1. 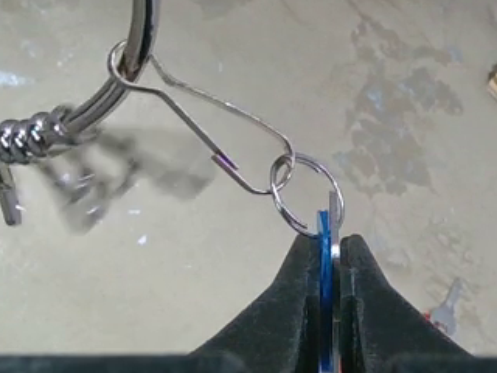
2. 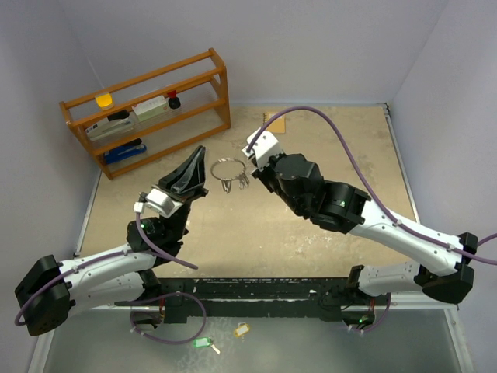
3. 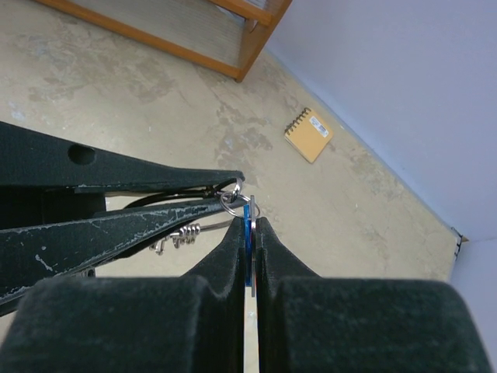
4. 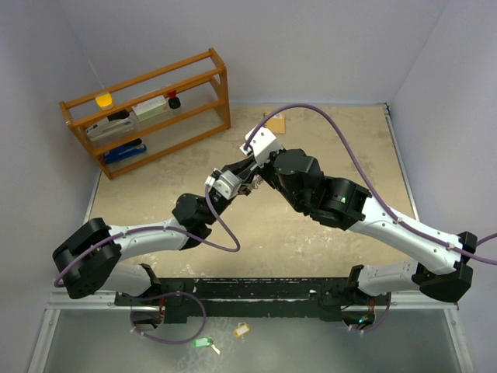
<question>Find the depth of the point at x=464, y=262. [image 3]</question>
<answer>74 centimeters</answer>
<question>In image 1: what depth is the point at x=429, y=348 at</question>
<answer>8 centimeters</answer>
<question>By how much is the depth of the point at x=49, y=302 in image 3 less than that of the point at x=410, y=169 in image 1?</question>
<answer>49 centimeters</answer>
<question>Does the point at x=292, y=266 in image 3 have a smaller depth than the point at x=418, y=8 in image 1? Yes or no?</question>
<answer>yes</answer>
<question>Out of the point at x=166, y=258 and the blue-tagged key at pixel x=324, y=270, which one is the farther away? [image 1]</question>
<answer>the point at x=166, y=258</answer>
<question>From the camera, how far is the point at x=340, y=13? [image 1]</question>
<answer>56 centimeters</answer>
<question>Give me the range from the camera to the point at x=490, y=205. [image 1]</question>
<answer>53 centimeters</answer>
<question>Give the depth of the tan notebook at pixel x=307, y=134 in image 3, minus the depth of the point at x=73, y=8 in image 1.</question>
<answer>13 centimeters</answer>
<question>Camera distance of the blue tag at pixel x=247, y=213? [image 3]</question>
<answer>13 centimeters</answer>
